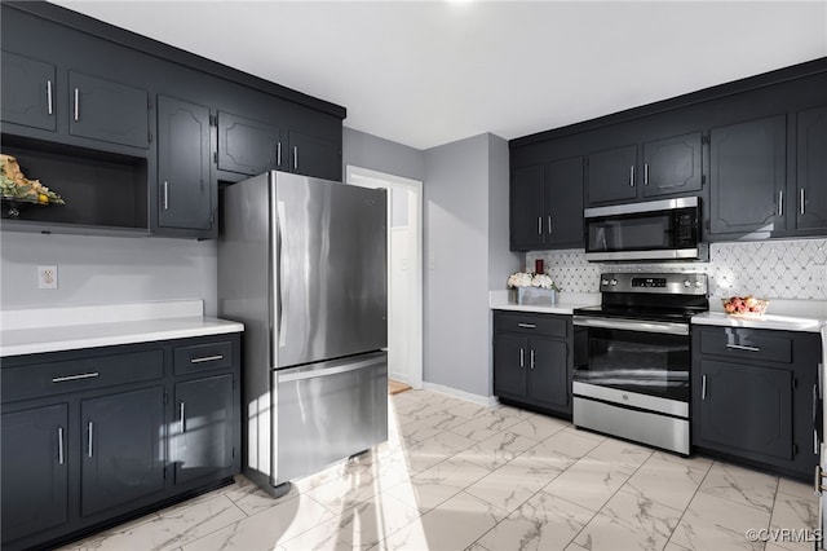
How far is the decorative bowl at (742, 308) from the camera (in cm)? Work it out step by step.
Endpoints: (722, 305), (767, 306)
Real size: about 29.6 cm
Apparent size = sqrt((767 - 722)^2 + (306 - 305)^2) = 45 px
Focal length: about 430 px
Depth = focal length * real size / apparent size = 430 * 29.6 / 45 = 282.8 cm
